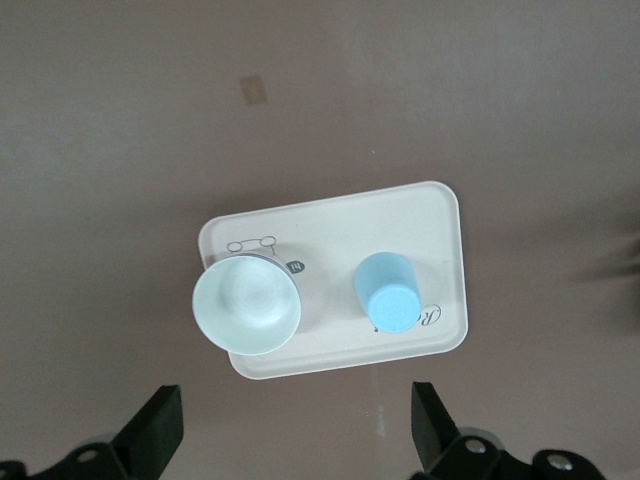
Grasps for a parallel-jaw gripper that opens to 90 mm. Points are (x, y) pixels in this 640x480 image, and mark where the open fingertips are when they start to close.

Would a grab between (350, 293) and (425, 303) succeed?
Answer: Yes

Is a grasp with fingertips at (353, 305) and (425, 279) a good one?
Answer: Yes

